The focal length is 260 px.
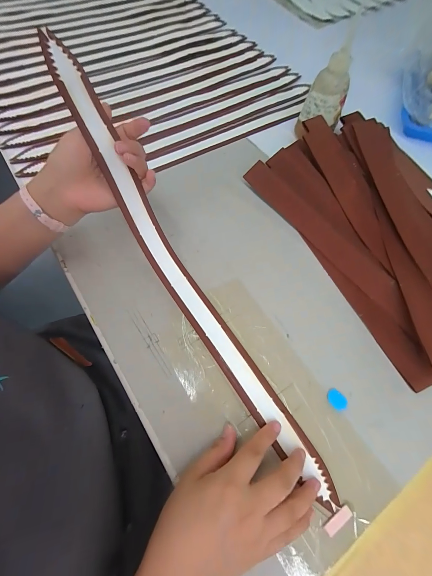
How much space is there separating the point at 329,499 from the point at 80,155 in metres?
0.43

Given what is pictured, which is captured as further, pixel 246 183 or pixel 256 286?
pixel 246 183

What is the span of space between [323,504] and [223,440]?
0.367ft

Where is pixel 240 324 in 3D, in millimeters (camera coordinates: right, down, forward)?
(31, 46, 327)

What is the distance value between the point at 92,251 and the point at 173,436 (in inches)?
10.20

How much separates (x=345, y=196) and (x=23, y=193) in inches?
15.97

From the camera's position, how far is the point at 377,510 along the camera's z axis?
255mm

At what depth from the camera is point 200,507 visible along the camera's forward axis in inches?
8.51

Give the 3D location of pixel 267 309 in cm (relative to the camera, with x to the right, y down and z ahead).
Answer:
(6.6, 2.7, 33.7)

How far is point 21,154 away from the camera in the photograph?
16.81 inches

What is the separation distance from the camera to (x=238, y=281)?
0.36 meters

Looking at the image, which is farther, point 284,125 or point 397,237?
point 284,125

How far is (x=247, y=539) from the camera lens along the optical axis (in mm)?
209

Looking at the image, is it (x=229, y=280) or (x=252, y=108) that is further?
(x=252, y=108)

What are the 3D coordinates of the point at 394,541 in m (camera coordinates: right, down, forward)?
(0.166, 0.236, 0.244)

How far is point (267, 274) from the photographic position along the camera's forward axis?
1.171 feet

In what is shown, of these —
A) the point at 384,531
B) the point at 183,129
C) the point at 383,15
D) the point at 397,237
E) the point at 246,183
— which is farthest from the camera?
the point at 383,15

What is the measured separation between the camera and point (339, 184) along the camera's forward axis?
15.46 inches

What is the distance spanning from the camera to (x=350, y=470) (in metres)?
0.27

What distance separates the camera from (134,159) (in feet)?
0.96

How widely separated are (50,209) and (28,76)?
1.444ft

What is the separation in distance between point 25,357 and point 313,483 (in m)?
0.29

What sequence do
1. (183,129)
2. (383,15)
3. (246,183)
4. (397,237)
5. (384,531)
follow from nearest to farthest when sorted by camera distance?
(384,531), (397,237), (246,183), (183,129), (383,15)
